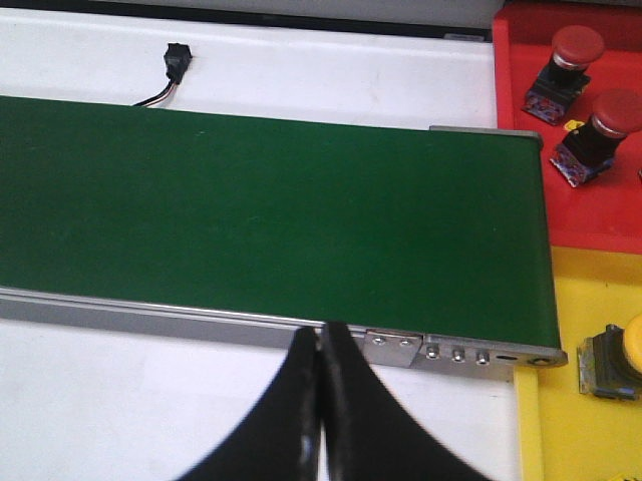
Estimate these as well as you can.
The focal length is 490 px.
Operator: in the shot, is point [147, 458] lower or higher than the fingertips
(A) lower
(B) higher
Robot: (A)
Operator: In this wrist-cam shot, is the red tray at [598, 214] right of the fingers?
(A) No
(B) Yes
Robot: (B)
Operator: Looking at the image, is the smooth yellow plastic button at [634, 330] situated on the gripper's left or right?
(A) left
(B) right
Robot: (B)
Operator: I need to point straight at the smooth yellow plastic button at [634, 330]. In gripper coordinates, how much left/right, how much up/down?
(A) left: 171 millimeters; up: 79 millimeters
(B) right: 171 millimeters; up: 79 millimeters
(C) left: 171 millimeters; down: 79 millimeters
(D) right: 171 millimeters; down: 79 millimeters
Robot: (D)
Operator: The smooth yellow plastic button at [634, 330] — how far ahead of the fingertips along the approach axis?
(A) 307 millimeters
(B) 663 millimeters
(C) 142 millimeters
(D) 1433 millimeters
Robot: (C)
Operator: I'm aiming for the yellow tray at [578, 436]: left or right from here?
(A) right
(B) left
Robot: (A)
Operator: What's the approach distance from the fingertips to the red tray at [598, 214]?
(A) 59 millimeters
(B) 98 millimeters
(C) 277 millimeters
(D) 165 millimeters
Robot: (C)
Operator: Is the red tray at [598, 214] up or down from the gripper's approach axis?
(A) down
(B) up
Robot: (A)
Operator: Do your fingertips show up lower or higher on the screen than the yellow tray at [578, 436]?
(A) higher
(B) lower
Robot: (A)
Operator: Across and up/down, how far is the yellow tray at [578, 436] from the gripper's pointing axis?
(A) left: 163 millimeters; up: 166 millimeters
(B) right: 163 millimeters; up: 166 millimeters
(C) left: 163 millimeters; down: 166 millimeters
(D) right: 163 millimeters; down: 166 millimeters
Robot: (D)
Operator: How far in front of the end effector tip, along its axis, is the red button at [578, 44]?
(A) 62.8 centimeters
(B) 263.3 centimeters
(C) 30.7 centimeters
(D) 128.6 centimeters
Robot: (C)
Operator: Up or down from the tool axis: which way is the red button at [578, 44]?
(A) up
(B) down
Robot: (A)
